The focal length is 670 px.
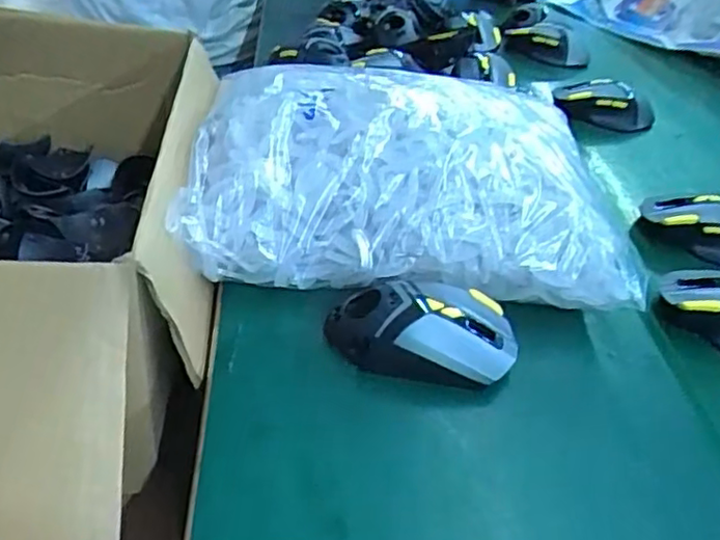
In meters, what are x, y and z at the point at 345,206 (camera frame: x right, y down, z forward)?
(-0.010, -0.044, 0.456)

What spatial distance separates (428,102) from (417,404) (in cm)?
23.9

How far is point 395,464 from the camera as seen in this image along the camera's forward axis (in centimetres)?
37.5

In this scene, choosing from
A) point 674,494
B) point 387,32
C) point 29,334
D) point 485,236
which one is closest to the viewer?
point 29,334

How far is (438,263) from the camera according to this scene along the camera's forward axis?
1.472 ft

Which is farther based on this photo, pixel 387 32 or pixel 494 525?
pixel 387 32

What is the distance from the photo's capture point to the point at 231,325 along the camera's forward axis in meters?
0.446

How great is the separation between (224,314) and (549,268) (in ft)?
0.728

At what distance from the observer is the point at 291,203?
459 millimetres

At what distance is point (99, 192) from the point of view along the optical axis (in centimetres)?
63.8

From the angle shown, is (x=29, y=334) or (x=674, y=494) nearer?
(x=29, y=334)

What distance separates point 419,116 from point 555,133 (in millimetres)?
115

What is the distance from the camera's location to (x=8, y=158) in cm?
65.8

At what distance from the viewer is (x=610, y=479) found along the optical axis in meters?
0.390

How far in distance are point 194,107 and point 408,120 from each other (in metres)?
0.170

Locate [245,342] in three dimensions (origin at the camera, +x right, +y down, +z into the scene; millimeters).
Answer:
(-75, 47, 438)

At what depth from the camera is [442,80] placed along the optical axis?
0.555 metres

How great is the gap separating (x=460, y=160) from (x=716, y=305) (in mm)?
211

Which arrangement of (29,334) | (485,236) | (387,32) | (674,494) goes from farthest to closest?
1. (387,32)
2. (485,236)
3. (674,494)
4. (29,334)

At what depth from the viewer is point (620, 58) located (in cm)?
97.2

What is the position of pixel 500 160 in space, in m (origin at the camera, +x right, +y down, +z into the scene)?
(0.099, -0.077, 0.472)

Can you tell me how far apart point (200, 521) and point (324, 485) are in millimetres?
66

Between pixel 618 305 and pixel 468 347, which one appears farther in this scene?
pixel 618 305
